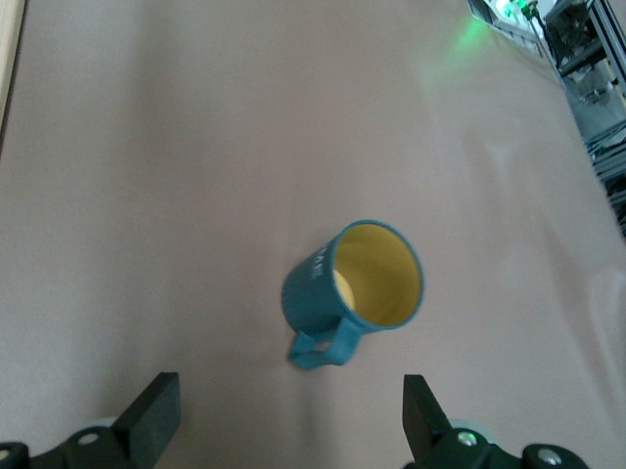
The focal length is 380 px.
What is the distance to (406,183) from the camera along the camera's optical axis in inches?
15.97

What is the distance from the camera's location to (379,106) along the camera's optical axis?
0.43 metres

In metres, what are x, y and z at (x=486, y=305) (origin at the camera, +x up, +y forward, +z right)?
(-0.070, 0.398, 0.180)

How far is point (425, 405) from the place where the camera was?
124 millimetres

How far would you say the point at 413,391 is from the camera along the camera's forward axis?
13.4 centimetres

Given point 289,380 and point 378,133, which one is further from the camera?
point 378,133

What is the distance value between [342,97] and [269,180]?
0.15 meters

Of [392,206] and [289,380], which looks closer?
[289,380]

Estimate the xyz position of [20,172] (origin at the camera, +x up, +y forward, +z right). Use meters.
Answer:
(0.040, 0.227, -0.179)

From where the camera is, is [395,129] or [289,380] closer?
[289,380]

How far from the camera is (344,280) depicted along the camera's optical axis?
1.014 feet

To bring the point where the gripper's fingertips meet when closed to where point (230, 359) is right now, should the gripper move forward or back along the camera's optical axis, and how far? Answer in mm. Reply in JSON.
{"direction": "forward", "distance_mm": 84}

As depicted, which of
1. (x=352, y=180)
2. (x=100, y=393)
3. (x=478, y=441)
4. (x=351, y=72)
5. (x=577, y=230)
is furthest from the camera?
(x=577, y=230)

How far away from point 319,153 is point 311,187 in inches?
1.57

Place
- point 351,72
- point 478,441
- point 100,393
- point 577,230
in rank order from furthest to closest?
point 577,230
point 351,72
point 100,393
point 478,441

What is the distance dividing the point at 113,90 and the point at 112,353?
0.612 ft

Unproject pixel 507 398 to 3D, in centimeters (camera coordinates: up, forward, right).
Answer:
(-15.4, 36.2, 18.4)

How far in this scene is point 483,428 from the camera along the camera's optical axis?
32.6cm

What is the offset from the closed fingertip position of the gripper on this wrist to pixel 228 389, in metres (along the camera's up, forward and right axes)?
(-0.034, 0.077, -0.046)

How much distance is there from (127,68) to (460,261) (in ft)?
1.16

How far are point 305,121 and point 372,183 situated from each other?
3.48 inches

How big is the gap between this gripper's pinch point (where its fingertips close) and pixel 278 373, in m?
0.10

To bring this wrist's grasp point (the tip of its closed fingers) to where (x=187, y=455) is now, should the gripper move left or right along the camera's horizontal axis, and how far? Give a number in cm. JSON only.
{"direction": "left", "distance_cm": 6.4}

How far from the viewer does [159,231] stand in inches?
10.04

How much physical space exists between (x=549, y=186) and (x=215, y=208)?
0.52 metres

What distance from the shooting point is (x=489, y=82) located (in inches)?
24.04

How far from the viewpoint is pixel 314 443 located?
0.26 meters
